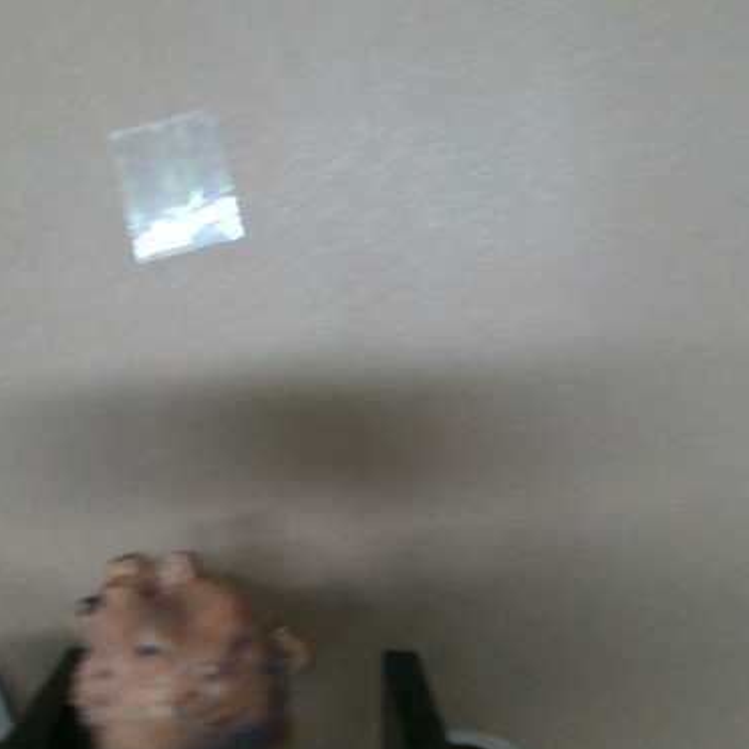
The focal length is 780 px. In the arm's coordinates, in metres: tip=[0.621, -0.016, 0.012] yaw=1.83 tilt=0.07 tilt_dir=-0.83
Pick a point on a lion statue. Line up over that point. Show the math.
Lion statue: pixel (186, 691)
Going straight down, the gripper lands at: (241, 688)
Offset right in the image ≈ -0.003 m
Offset up in the image ≈ 0.019 m
Image right, in the arm's axes = (cos(yaw), sin(yaw)) = (cos(1.83), sin(1.83)) = (-0.256, 0.967)
Image up, in the arm's axes = (-sin(yaw), cos(yaw)) = (-0.967, -0.256)
Move = offset right * image right + offset up * image up = -0.003 * (-0.256, 0.967) + 0.019 * (-0.967, -0.256) = (-0.018, -0.008) m
New position = tip + move = (0.621, -0.016) + (-0.018, -0.008) = (0.603, -0.024) m
Length of the move = sqrt((-0.018)^2 + (-0.008)^2) = 0.01970 m
Lined up already (within 0.02 m)? 0.01970 < 0.02, so yes
